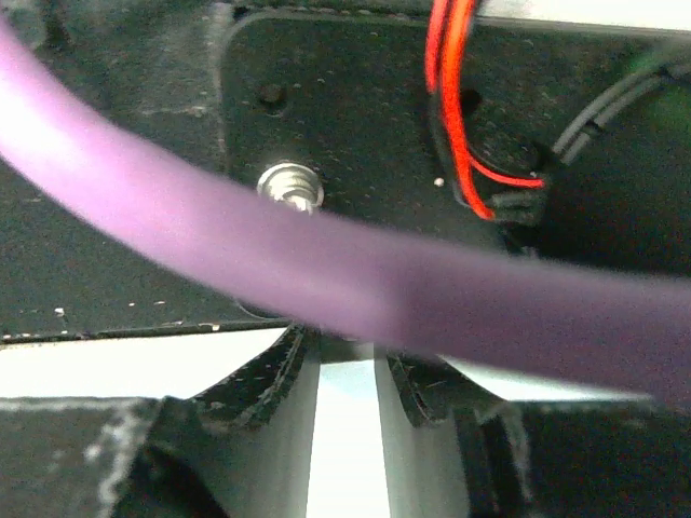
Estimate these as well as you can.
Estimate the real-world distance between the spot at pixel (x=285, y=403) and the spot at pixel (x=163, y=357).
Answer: The spot at pixel (x=285, y=403) and the spot at pixel (x=163, y=357) are 77 mm apart.
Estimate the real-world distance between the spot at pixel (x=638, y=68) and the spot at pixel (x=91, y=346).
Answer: The spot at pixel (x=638, y=68) and the spot at pixel (x=91, y=346) are 151 mm apart.
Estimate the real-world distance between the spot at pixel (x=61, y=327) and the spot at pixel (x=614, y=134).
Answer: The spot at pixel (x=61, y=327) and the spot at pixel (x=614, y=134) are 136 mm apart.
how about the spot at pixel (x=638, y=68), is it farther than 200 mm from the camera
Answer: no
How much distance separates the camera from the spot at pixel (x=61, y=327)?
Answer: From the viewpoint of this photo, the spot at pixel (x=61, y=327) is 118 mm away.
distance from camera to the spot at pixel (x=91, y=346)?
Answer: The distance from the camera to the spot at pixel (x=91, y=346) is 131 mm.
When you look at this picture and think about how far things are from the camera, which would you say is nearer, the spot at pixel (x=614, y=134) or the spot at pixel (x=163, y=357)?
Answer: Of the two, the spot at pixel (x=614, y=134) and the spot at pixel (x=163, y=357), the one nearest the camera is the spot at pixel (x=614, y=134).
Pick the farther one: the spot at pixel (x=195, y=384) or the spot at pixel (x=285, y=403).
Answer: As for the spot at pixel (x=195, y=384) and the spot at pixel (x=285, y=403), the farther away is the spot at pixel (x=195, y=384).
